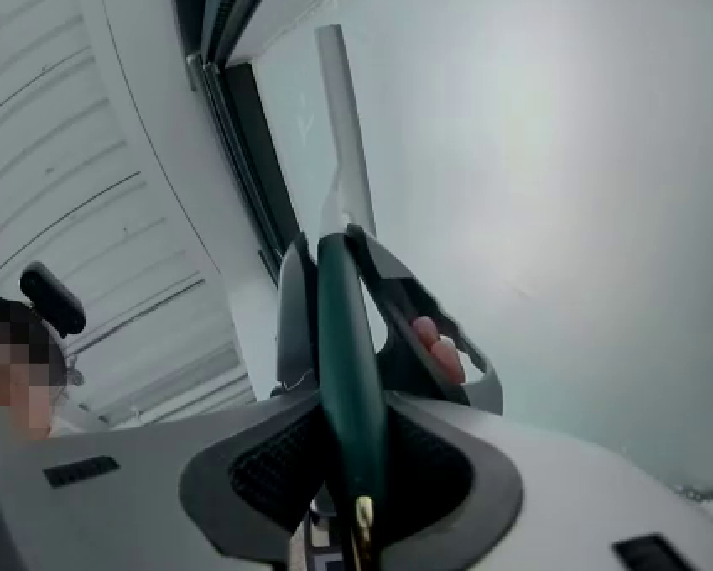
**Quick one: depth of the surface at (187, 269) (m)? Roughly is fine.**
About 1.5 metres from the camera.

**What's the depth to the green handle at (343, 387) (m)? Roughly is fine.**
Roughly 0.1 metres from the viewpoint.

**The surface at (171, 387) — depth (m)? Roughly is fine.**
Somewhere near 1.9 metres.

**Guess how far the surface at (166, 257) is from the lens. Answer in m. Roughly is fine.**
The camera is 1.4 metres from the surface at (166, 257).

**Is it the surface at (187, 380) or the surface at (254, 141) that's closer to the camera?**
The surface at (254, 141), it seems.

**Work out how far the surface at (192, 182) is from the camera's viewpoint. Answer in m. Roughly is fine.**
The depth is 1.1 metres.

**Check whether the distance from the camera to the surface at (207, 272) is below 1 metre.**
no

